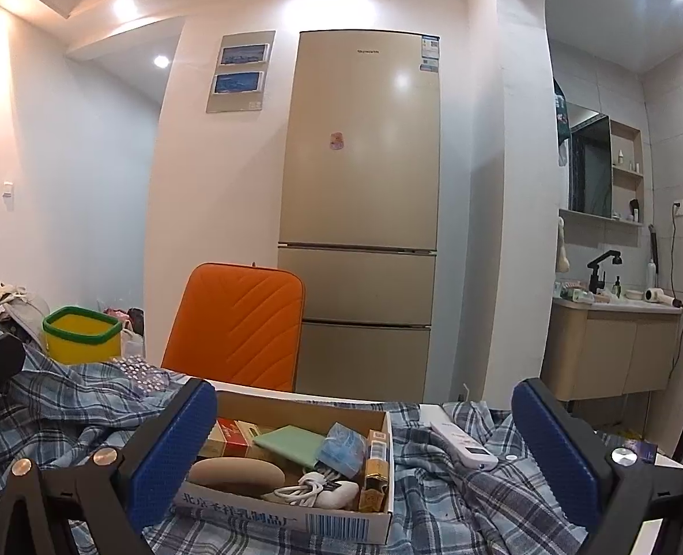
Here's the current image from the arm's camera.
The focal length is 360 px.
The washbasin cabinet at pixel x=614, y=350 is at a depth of 1.130m.
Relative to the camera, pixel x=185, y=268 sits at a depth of 1.728m.
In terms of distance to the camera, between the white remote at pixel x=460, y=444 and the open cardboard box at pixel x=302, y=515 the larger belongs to the white remote.
